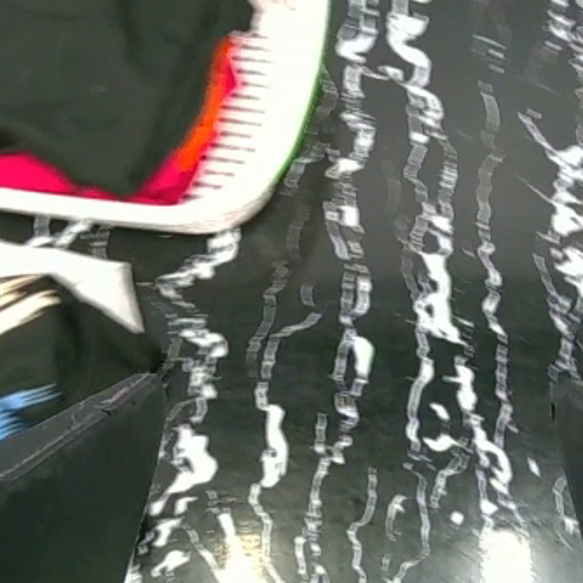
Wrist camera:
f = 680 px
[request] How far is the fabric near (100, 281) beyond where the jaws currently end, along the gripper axis?
[reply] 23.3 cm
[request] does the gripper need to shift left to line up with the fabric near (100, 281)
Yes or no?
[reply] Yes
[request] how much distance between gripper fingers and the dark cloth near (58, 32)
[reply] 38.2 cm
